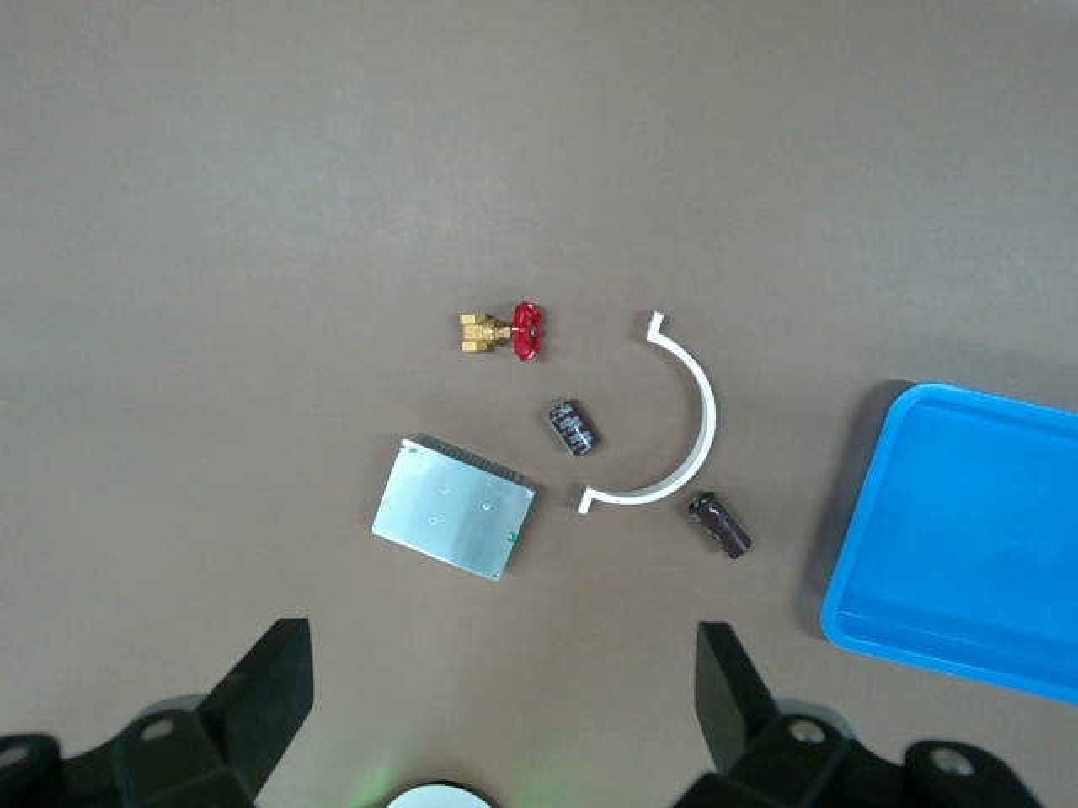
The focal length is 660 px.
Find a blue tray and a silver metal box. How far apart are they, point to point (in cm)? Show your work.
Blue tray: pixel (955, 573), depth ≈ 62.4 cm
Silver metal box: pixel (455, 505), depth ≈ 60.4 cm
Gap in the image plane ≈ 48.3 cm
Depth gap = 62.4 - 60.4 = 2.0 cm
Total distance = √(gap in the image plane² + depth gap²) = √(48.3² + 2.0²) = 48.3 cm
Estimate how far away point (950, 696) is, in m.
0.652
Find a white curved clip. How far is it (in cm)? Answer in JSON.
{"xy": [709, 413], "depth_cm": 58.9}
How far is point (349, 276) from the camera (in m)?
0.608
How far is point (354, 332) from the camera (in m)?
0.618
